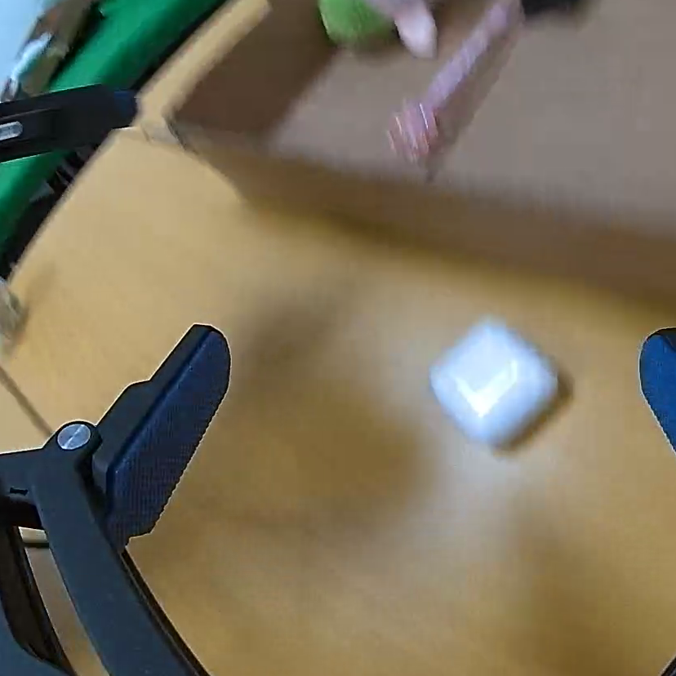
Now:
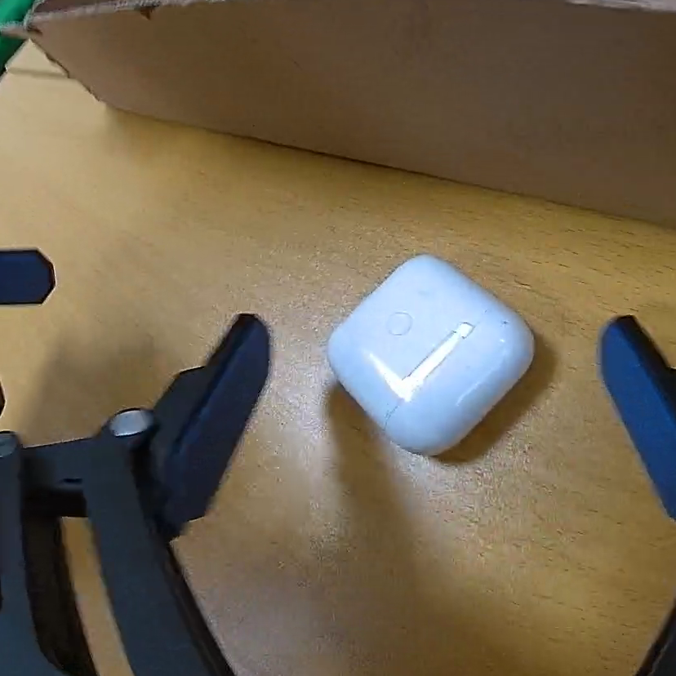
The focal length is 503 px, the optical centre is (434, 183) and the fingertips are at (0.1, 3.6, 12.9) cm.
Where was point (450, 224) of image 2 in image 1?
[511, 298]
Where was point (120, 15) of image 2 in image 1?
[278, 162]
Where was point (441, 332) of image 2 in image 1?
[502, 371]
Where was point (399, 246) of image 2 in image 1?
[476, 311]
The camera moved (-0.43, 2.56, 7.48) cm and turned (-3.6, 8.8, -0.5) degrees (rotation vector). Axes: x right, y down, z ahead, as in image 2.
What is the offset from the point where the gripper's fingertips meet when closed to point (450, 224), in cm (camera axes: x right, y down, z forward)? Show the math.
Same point in image 1: (511, 298)
Lens distortion: too large to triangulate
Depth ≈ 15.4 cm
Right of the camera = (x − centre x) × depth / focal length = (450 − 434) × 15.4 / 503 = 0.5 cm
Down from the camera = (y − centre y) × depth / focal length = (224 − 183) × 15.4 / 503 = 1.3 cm
Offset = (right, down, depth) − fingertips = (0.5, 1.3, 15.4) − (0.1, 3.6, 12.9) = (0.4, -2.3, 2.5) cm
Would the fingertips close on that exact spot? no
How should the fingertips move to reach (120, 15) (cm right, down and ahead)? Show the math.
Same point in image 1: (278, 162)
Lens distortion: too large to triangulate
Depth ≈ 13.0 cm
Right of the camera ≈ -9.9 cm
Down from the camera ≈ -5.3 cm
Offset = (right, down, depth) − fingertips = (-9.9, -5.3, 13.0) − (0.1, 3.6, 12.9) = (-10.0, -8.9, 0.1) cm
Would the fingertips close on that exact spot? no
